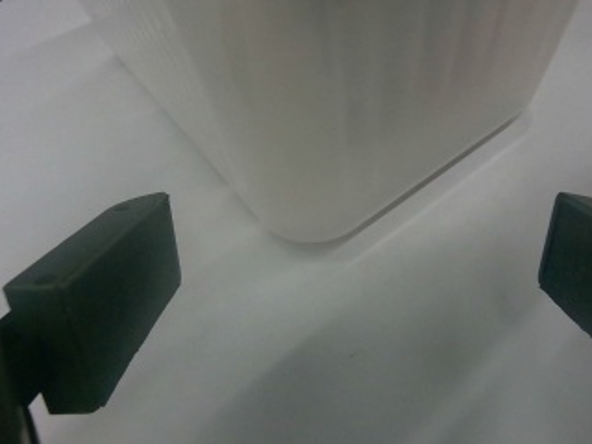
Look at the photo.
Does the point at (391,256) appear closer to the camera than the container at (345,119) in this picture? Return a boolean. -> false
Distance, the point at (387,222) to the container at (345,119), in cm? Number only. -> 6.1
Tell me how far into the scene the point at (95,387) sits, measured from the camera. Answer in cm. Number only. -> 7.1
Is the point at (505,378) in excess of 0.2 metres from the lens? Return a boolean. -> false
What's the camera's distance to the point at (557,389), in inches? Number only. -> 4.0
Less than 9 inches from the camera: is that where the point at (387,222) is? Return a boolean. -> true
